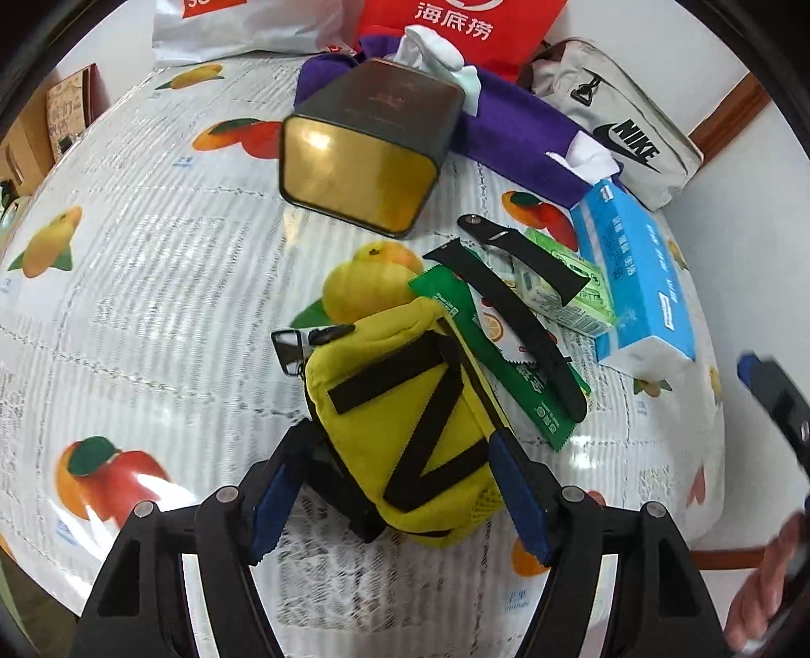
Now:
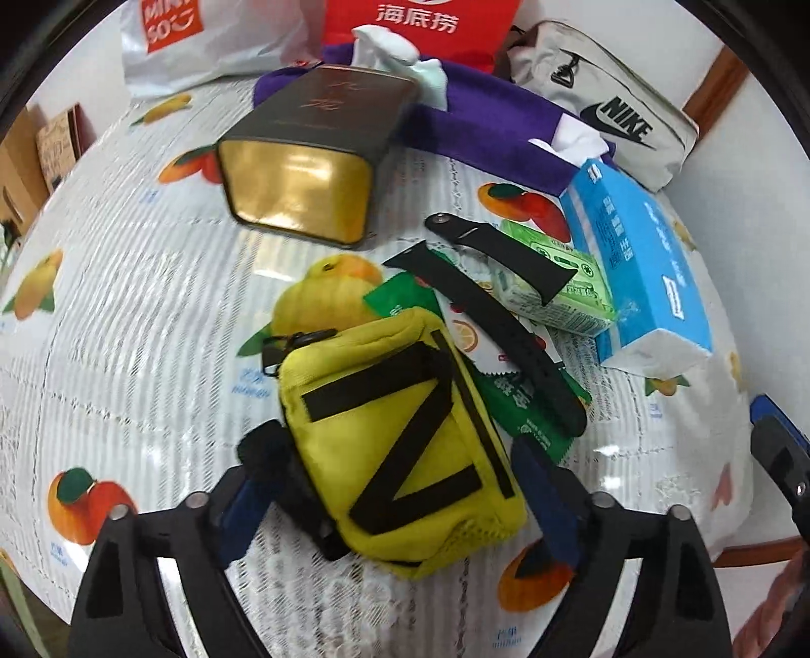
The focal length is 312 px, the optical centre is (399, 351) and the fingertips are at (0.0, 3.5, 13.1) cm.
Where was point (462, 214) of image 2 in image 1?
[489, 217]
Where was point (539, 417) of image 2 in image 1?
[551, 402]
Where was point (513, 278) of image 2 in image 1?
[538, 279]
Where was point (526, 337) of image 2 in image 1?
[541, 332]
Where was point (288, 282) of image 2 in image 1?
[336, 262]
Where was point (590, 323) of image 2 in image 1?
[595, 325]
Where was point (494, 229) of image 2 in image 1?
[521, 234]
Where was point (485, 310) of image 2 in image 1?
[509, 305]
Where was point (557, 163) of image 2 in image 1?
[572, 179]
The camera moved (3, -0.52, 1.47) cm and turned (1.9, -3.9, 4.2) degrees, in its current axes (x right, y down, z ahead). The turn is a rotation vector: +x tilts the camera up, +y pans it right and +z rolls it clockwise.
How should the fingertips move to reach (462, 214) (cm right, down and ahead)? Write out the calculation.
Match in image 1: (489, 217)
Lens distortion: too large to triangulate
Depth: about 18.9 cm
Right of the camera: about 4.1 cm
Down from the camera: about -9.1 cm
Offset = (right, down, depth) - fingertips = (4.1, -9.1, 18.9) - (0.0, 3.5, 13.1) = (4.1, -12.6, 5.8) cm
If I closed now, would that point be between the fingertips? no
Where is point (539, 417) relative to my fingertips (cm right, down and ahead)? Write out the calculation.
Match in image 1: (551, 402)
Lens distortion: too large to triangulate
Depth: about 13.8 cm
Right of the camera: about 6.8 cm
Down from the camera: about 3.2 cm
Offset = (right, down, depth) - fingertips = (6.8, 3.2, 13.8) - (0.0, 3.5, 13.1) = (6.8, -0.3, 0.7) cm
If I closed now, would that point be between the fingertips? no
